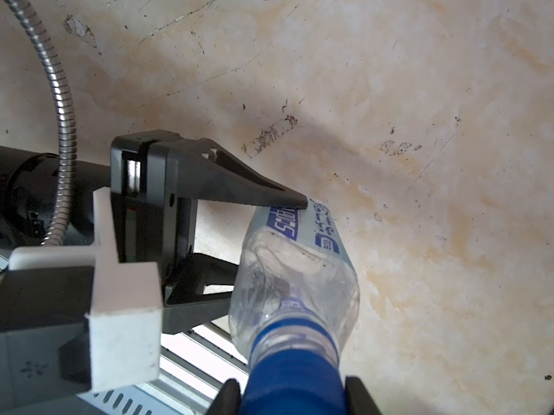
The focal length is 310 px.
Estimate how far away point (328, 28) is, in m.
0.285
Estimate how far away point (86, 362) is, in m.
0.095
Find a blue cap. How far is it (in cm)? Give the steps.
Location: (294, 414)
Opposite edges: (239, 413), (346, 413)
Size in the image = 346 − 239 = 107 px
Actual size ≈ 2.7 cm
Depth = focal length × actual size / size in the image = 310 × 2.7 / 107 = 7.8 cm
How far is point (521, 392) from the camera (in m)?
0.338
